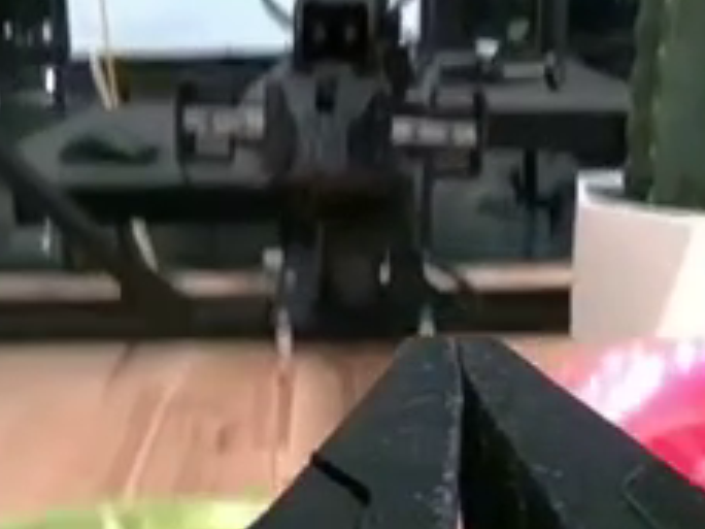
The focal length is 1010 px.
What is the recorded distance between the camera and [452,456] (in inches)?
3.08

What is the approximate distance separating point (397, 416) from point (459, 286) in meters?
0.763

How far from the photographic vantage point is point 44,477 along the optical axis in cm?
57.9

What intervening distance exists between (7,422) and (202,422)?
0.126 metres

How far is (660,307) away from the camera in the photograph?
0.586m

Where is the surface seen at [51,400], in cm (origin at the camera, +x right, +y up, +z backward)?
(-20.3, -9.1, -68.8)

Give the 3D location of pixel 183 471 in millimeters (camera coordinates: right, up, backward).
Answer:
(-96, -118, -586)

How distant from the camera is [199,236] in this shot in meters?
1.177

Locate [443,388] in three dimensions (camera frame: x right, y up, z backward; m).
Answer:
(0.008, -0.011, -0.090)

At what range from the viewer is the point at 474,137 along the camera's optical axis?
597mm

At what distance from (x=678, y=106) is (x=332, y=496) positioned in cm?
55.9

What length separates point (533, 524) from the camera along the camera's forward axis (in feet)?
0.242

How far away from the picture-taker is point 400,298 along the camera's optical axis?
2.605 feet

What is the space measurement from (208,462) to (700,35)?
0.376 metres

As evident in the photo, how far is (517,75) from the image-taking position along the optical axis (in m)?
1.190

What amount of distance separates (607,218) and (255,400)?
0.863ft

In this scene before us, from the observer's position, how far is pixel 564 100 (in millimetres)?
1127
